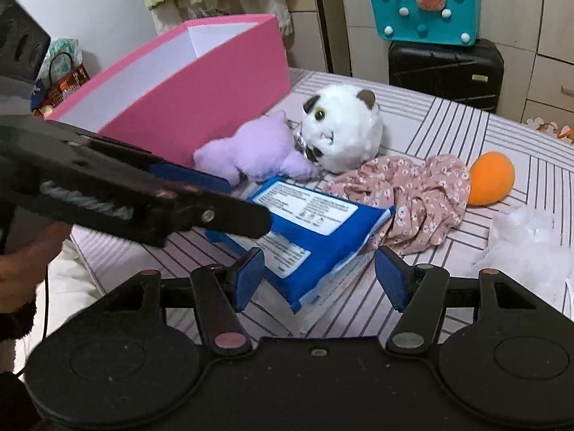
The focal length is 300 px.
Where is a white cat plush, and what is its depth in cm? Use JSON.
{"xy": [342, 131], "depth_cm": 23.0}
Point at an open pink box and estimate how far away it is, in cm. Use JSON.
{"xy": [194, 95], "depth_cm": 26.6}
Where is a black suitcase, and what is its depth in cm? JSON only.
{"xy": [443, 72], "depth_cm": 75.3}
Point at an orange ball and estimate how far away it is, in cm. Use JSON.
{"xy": [490, 178], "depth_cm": 21.0}
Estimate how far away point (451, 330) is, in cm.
16.0
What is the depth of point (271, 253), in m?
0.183
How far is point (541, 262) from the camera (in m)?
0.143
